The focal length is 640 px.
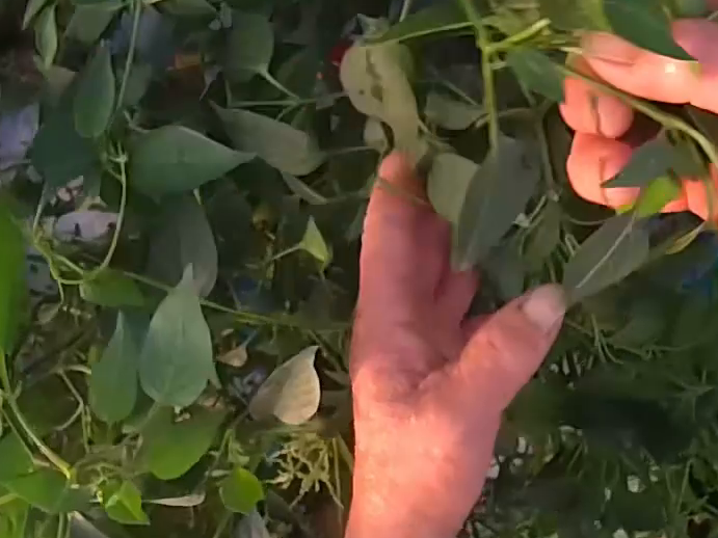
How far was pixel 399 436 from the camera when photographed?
8.17 inches

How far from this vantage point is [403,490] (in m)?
0.208

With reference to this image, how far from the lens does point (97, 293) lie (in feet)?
0.762

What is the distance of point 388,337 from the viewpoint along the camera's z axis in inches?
8.70

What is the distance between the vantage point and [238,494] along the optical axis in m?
0.246

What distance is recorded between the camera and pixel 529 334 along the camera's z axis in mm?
203

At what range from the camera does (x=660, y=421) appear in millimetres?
299
